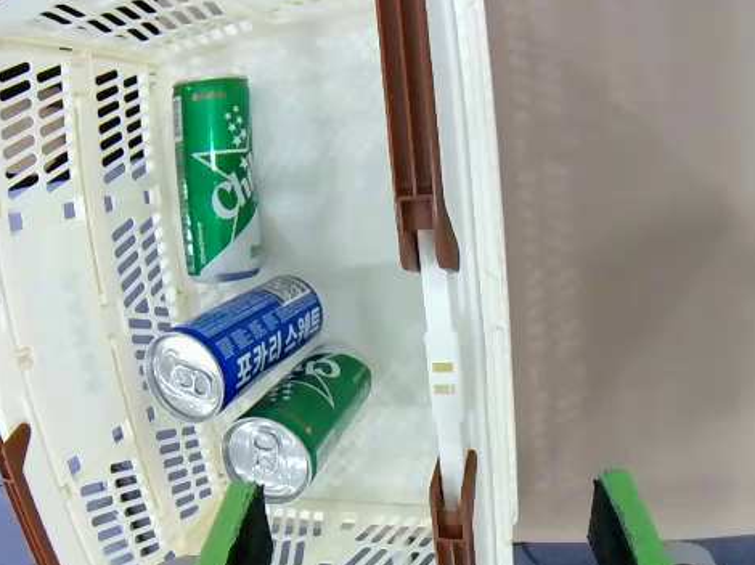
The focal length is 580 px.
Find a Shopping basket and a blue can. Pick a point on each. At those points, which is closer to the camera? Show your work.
Shopping basket: pixel (400, 95), depth ≈ 15.4 cm
Blue can: pixel (235, 345), depth ≈ 29.6 cm
Depths: 15.4 < 29.6
Closer to the camera: Shopping basket
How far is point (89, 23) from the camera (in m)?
0.259
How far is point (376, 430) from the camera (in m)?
0.421
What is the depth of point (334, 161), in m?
0.370
